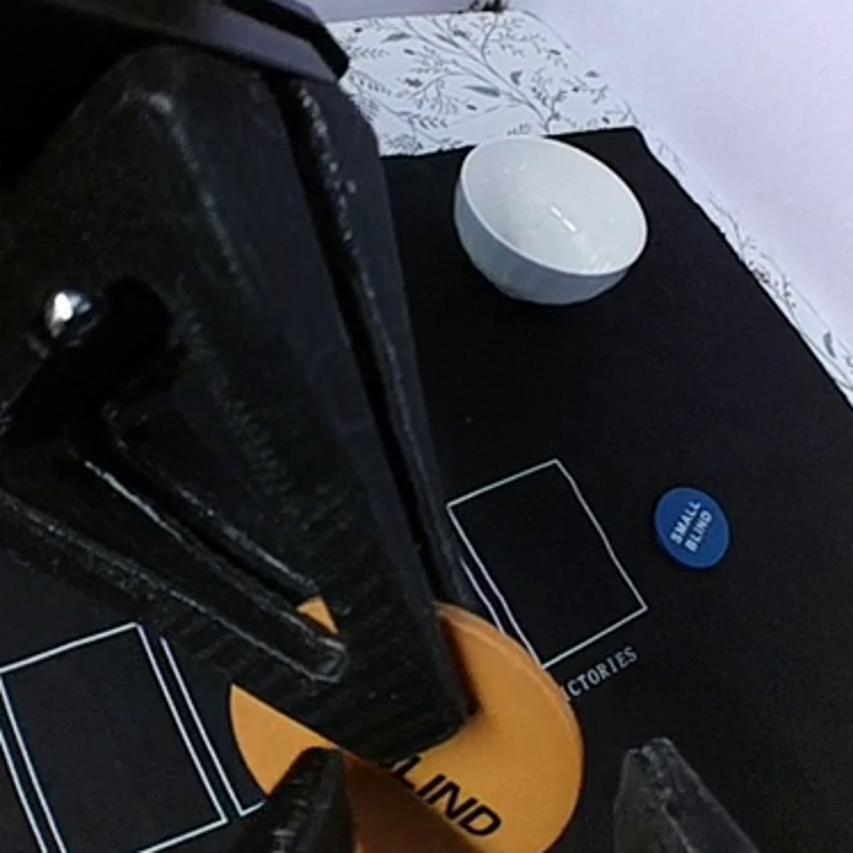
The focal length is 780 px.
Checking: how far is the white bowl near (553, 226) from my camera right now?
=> 494 millimeters
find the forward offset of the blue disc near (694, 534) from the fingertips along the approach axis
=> 278 millimeters
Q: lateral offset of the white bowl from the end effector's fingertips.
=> Right: 52 millimeters
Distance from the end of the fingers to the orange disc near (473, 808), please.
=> 4 millimeters
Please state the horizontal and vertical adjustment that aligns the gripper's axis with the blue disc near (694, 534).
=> Right: 123 millimeters; down: 168 millimeters
